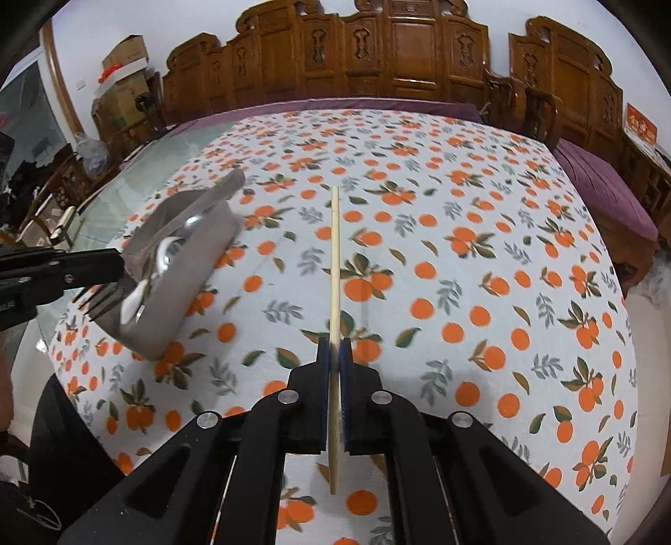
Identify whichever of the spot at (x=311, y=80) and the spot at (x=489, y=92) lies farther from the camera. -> the spot at (x=311, y=80)
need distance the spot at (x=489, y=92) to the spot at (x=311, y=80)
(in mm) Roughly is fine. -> 855 mm
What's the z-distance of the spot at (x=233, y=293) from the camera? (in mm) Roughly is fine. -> 252 mm
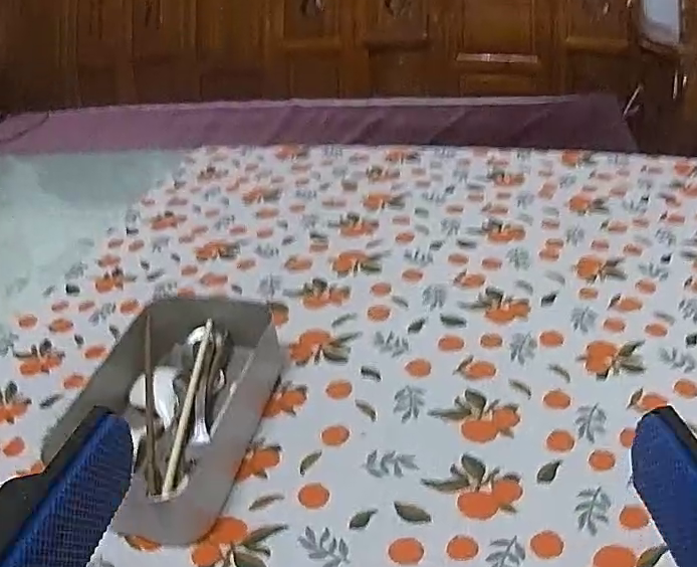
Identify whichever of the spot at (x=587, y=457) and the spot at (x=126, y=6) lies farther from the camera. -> the spot at (x=126, y=6)
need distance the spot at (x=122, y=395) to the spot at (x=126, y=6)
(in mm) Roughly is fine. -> 1522 mm
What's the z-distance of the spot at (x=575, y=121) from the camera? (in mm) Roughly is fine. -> 1231 mm
